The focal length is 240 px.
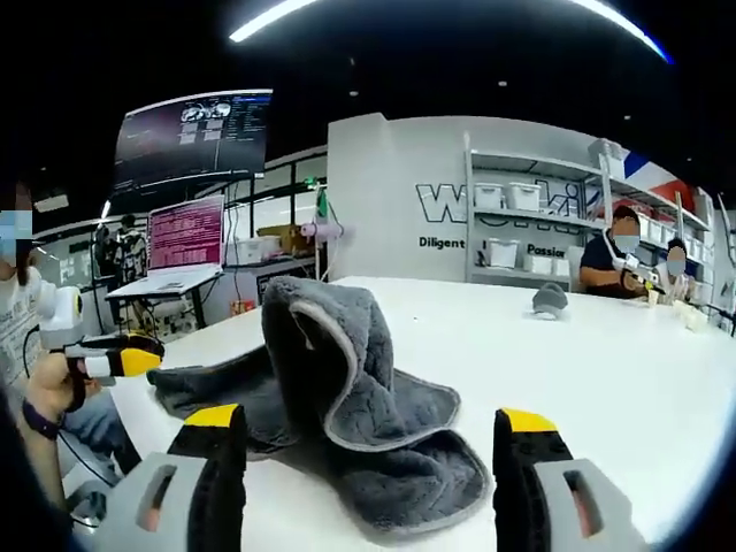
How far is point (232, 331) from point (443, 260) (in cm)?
252.8

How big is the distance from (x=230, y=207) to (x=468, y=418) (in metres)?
5.285

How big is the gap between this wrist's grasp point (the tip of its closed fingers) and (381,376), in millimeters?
90

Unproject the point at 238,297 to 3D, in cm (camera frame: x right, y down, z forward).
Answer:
(-128.7, 0.6, 213.5)

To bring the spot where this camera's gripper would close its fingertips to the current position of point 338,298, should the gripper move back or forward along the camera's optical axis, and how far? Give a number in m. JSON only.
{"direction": "forward", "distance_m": 0.029}

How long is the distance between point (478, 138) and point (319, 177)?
239.8cm

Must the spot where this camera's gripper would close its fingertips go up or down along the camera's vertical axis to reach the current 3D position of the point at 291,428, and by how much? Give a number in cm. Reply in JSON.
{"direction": "down", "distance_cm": 6.3}

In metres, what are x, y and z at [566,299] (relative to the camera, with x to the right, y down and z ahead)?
(0.590, 0.009, 0.556)

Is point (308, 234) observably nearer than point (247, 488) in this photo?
No

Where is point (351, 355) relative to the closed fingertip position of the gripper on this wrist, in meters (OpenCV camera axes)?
(-0.022, -0.022, 0.005)

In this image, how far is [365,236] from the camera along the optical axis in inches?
112.02

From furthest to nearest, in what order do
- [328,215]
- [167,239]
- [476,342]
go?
[328,215] > [167,239] > [476,342]

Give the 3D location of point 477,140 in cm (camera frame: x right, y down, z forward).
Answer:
(125.2, -181.5, 219.6)

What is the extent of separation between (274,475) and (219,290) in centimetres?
254.8

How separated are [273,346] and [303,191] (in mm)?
3920

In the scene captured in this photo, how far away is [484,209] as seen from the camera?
6.102ft

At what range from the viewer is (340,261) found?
9.865 ft

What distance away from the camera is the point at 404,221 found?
8.946ft

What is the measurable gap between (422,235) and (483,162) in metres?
1.103

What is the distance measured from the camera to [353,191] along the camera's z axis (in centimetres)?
273.1

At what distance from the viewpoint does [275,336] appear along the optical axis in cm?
17.5

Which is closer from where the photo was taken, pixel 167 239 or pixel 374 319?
pixel 374 319

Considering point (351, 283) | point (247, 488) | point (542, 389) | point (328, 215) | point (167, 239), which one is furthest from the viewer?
point (328, 215)

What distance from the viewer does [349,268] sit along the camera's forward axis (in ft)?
9.842

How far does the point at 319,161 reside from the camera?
3.342 metres

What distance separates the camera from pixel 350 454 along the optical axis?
0.183 metres

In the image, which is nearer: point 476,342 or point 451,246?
point 476,342
